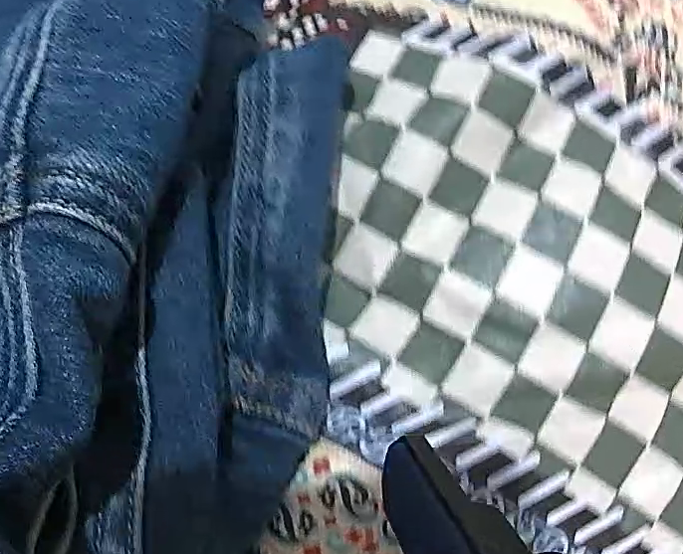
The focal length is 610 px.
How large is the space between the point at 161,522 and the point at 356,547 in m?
0.052

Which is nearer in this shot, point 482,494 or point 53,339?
point 53,339

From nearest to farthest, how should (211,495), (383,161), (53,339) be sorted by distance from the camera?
1. (53,339)
2. (211,495)
3. (383,161)

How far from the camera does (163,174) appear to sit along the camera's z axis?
0.382 ft

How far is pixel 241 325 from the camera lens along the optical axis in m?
0.147

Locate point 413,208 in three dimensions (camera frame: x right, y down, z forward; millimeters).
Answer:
(20, -18, 166)

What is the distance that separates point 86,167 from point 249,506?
3.44 inches

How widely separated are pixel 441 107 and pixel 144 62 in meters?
0.088

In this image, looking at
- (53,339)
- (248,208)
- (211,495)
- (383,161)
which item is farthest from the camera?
(383,161)

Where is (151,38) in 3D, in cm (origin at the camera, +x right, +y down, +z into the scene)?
(-3.8, -5.1, 11.7)

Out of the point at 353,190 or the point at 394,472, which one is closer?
the point at 394,472

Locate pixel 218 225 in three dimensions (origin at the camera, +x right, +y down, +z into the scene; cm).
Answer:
(-3.0, -1.3, 14.6)

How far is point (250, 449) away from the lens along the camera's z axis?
0.142 metres

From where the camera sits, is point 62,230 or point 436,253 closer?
point 62,230

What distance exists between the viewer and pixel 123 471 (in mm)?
113

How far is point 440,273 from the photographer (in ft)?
0.529

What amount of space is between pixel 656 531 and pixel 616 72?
4.95 inches

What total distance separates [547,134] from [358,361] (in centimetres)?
8.3

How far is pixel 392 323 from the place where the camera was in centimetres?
16.0

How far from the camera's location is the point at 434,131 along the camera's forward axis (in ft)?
0.555

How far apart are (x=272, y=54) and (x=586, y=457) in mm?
137

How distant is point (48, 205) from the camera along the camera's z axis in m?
0.101

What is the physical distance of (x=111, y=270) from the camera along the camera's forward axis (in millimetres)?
106
